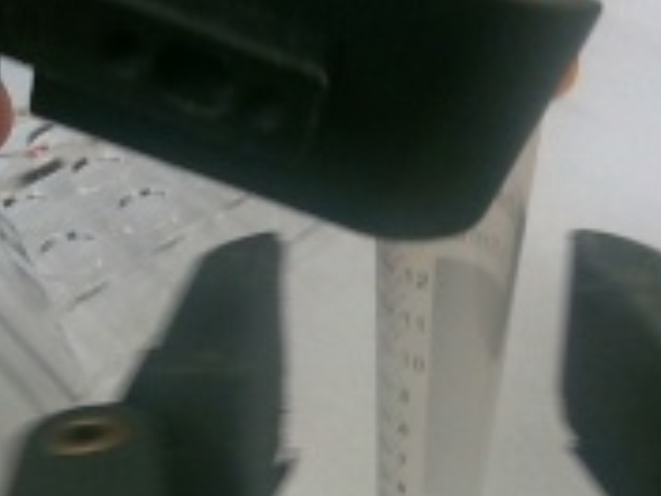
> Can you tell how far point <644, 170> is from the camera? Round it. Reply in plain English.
About 27 cm.
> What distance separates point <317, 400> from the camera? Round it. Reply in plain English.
Depth: 21 cm.
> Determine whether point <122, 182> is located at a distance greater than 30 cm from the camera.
no
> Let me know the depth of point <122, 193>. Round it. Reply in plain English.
21 cm.
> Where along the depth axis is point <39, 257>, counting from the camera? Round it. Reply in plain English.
Estimated at 19 cm.
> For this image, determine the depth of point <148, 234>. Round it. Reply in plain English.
Estimated at 22 cm.
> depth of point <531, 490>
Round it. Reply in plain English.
The camera is 19 cm from point <531, 490>.
